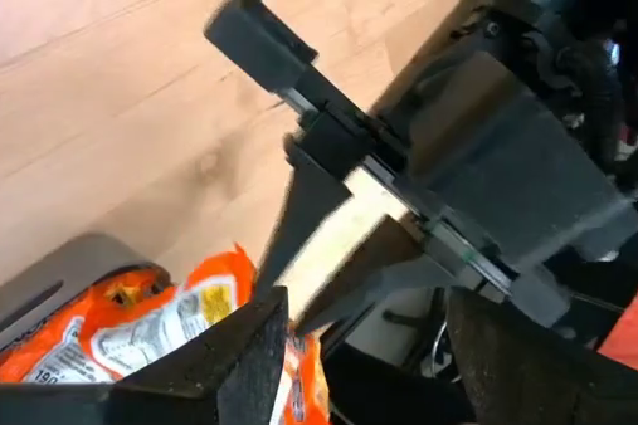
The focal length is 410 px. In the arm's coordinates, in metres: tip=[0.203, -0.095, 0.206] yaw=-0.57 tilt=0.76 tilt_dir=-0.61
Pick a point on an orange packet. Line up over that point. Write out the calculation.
Orange packet: pixel (49, 360)
Where the gripper would land: (109, 171)
Gap right in the picture ≈ -0.061 m
Gap up in the picture ≈ -0.082 m
Picture right, in the arm's axes = (cos(yaw), sin(yaw)) = (cos(-0.57), sin(-0.57)) = (0.842, -0.540)
Picture up, in the arm's axes = (-sin(yaw), cos(yaw)) = (0.540, 0.842)
Move = gap right × picture right + gap up × picture up = -0.061 × (0.842, -0.540) + (-0.082) × (0.540, 0.842) = (-0.096, -0.036) m
New position = tip + move = (0.203, -0.095) + (-0.096, -0.036) = (0.107, -0.131) m
Length of the move = √((-0.096)² + (-0.036)²) = 0.103 m
Lined up to begin with (within 0.02 m)? 0.103 ≥ 0.02, so no
